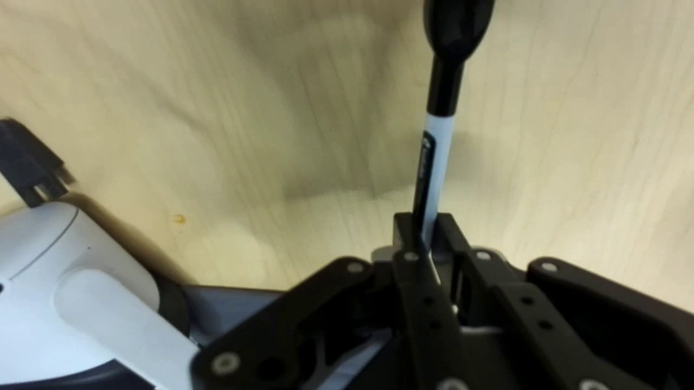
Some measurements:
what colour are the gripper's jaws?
black
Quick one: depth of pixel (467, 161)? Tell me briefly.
Looks like 21.1cm.
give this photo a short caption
robot gripper holding a slim tool
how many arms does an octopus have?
eight
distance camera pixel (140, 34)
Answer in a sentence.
It's about 18.2cm away.
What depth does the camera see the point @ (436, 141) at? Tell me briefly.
About 14.0cm from the camera.
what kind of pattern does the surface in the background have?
light wood grain
